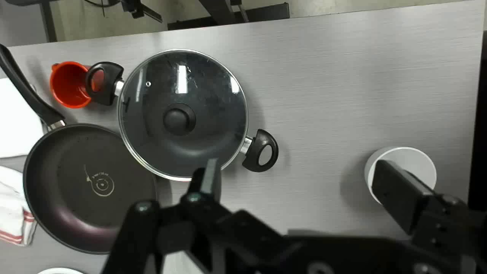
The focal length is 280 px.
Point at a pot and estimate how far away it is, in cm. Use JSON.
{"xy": [181, 105], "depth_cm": 47.8}
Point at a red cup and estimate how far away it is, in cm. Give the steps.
Location: (66, 81)
Endpoints: (68, 61), (71, 107)
Apparent span = sqrt((71 - 68)^2 + (107 - 61)^2) = 46 px
True span: about 9.2 cm
Depth = focal length * true span / apparent span = 280 * 9.2 / 46 = 56.0 cm
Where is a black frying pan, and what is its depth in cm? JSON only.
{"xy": [86, 180], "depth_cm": 67.3}
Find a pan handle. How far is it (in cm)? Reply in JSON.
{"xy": [51, 117], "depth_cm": 58.8}
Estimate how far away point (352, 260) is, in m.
0.086
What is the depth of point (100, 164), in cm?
66.0
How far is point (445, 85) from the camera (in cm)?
57.8
